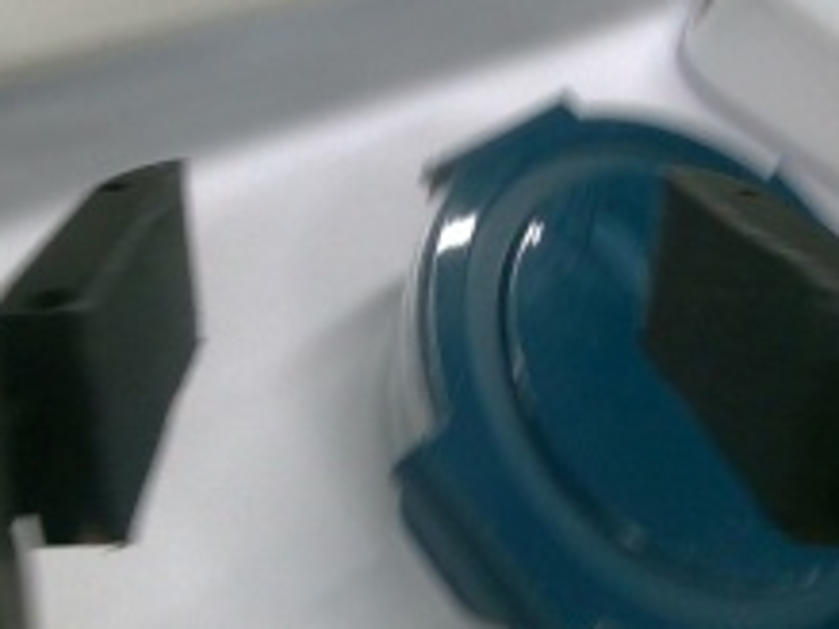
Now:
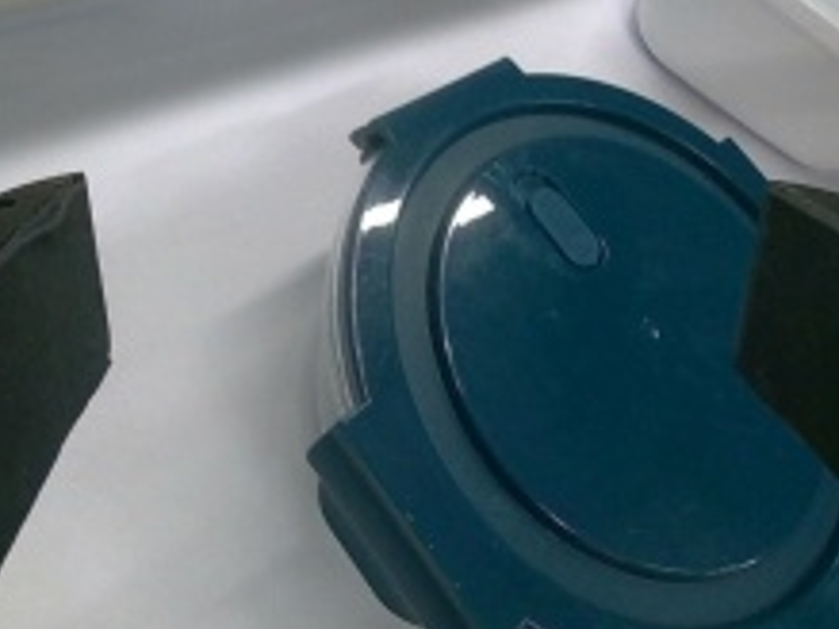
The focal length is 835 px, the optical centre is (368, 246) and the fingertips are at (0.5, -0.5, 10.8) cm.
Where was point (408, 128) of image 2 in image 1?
[476, 163]
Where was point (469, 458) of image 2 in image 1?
[543, 473]
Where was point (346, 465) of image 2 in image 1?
[427, 482]
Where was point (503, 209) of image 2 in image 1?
[565, 240]
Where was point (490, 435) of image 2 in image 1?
[562, 452]
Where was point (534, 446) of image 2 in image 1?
[603, 463]
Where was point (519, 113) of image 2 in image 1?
[578, 147]
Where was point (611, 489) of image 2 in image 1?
[676, 504]
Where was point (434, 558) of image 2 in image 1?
[515, 565]
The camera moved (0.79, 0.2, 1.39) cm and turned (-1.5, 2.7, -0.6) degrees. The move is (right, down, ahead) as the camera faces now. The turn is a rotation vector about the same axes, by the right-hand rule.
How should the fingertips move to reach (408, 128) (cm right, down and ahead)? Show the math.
In image 1: (476, 163)
Lens distortion: small
Corrected for the turn = (476, 163) rotated by (1.5, -2.7, 0.6) degrees = (437, 142)
Parallax in x = 437 − 408 = 29 px
Pixels from centre = 437 − 368 = 69 px
Depth = (focal length × move right − pixels from centre × move ahead) ÷ parallax = (835 × 0.79 − 69 × 1.39) ÷ 29 = (659.65 − 95.91) ÷ 29 = 563.74 ÷ 29 = 19.4 cm
Right of the camera = (x − centre x) × depth ÷ focal length = (408 − 368) × 19.4 ÷ 835 = 0.9 cm
Down from the camera = (y − centre y) × depth ÷ focal length = (128 − 246) × 19.4 ÷ 835 = -2.7 cm
From the fingertips = (right, down, depth) − fingertips = (0.9, -2.7, 19.4) − (0.5, -0.5, 10.8) = (0.4, -2.2, 8.6) cm
Between the fingers? no
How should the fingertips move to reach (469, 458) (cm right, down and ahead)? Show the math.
In image 1: (543, 473)
Lens distortion: small
Corrected for the turn = (543, 473) rotated by (1.5, -2.7, 0.6) degrees = (499, 449)
Parallax in x = 499 − 469 = 30 px
Pixels from centre = 499 − 368 = 131 px
Depth = (focal length × move right − pixels from centre × move ahead) ÷ parallax = (835 × 0.79 − 131 × 1.39) ÷ 30 = (659.65 − 182.09) ÷ 30 = 477.56 ÷ 30 = 15.9 cm
Right of the camera = (x − centre x) × depth ÷ focal length = (469 − 368) × 15.9 ÷ 835 = 1.9 cm
Down from the camera = (y − centre y) × depth ÷ focal length = (458 − 246) × 15.9 ÷ 835 = 4.0 cm
From the fingertips = (right, down, depth) − fingertips = (1.9, 4.0, 15.9) − (0.5, -0.5, 10.8) = (1.4, 4.5, 5.1) cm
Between the fingers? no
